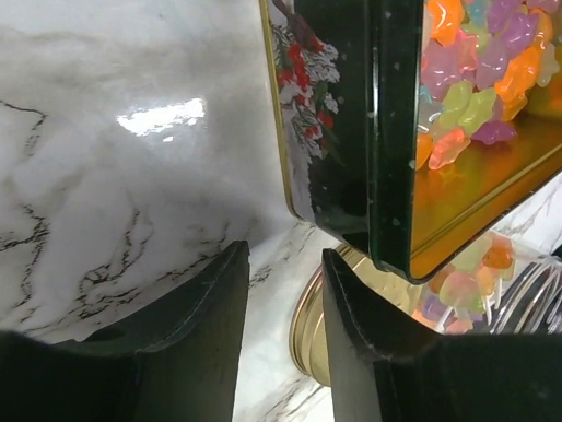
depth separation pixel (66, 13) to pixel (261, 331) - 8.3 cm
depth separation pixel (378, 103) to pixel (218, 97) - 2.6 cm
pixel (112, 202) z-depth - 12.0 cm
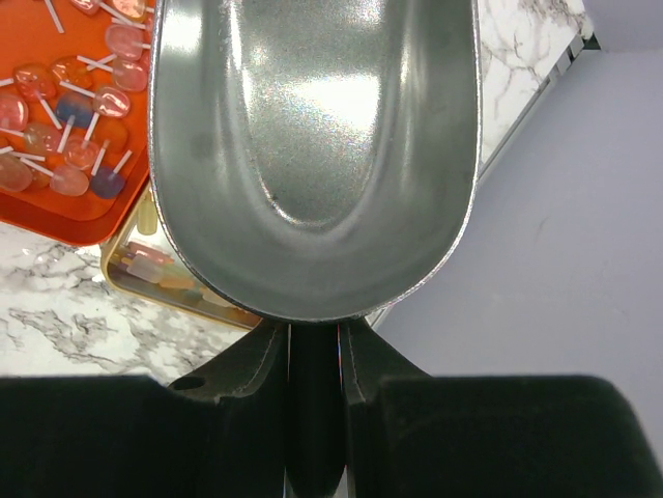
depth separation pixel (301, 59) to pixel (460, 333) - 36.7 cm
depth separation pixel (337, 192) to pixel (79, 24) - 13.8 cm
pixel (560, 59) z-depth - 51.2 cm
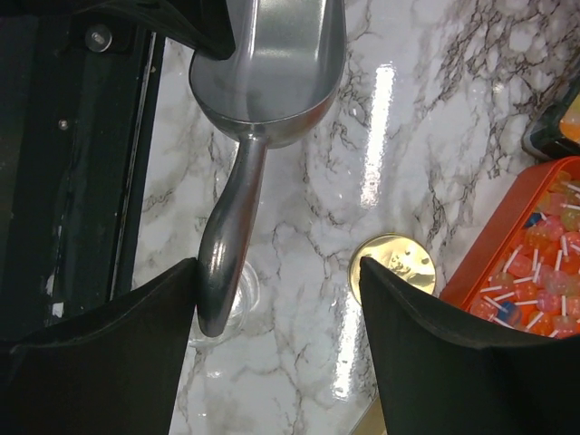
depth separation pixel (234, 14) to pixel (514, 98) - 15.5 cm
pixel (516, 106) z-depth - 34.3 cm
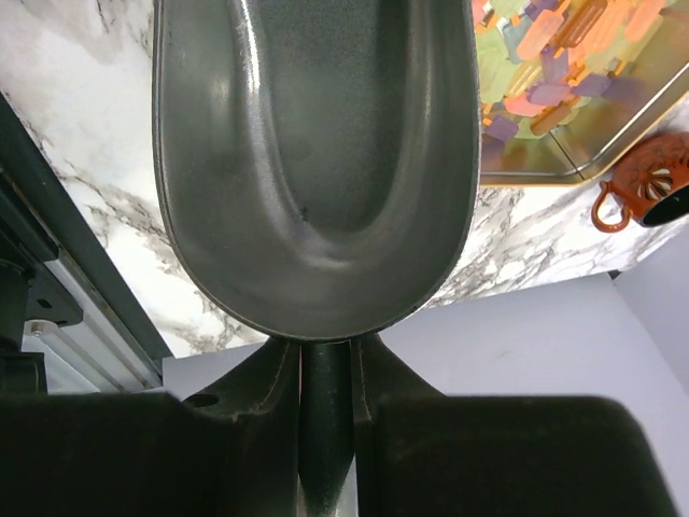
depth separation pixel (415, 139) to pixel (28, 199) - 13.9 cm
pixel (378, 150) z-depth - 12.5 cm
